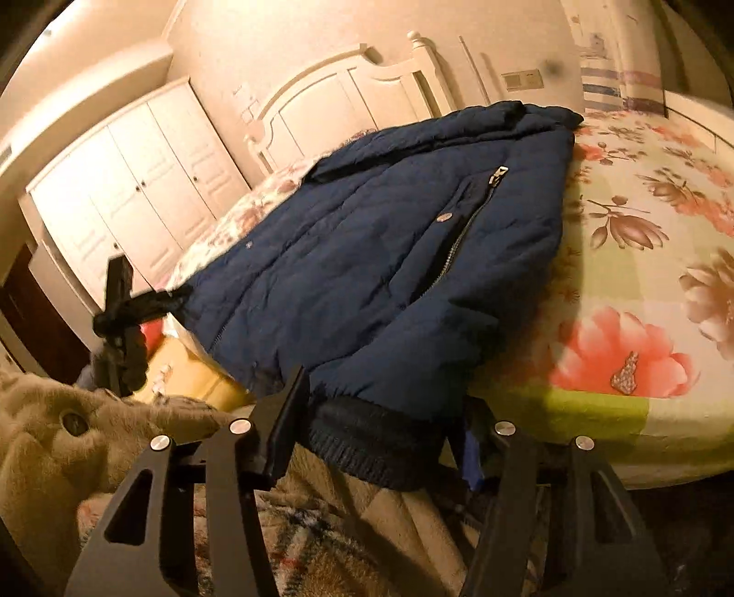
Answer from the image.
Q: Which is nearer in depth, the spot at <501, 359> or the spot at <350, 397>?
A: spot at <350, 397>
Q: Find the distance between the spot at <265, 188> and the camera. Report lengths in centimetres.
A: 62
Q: How far from the camera would you say the spot at <410, 504> is (centimetres)?
A: 15
Q: How far does the spot at <351, 254> lie from the point of view of this shot (centimetres)?
A: 21
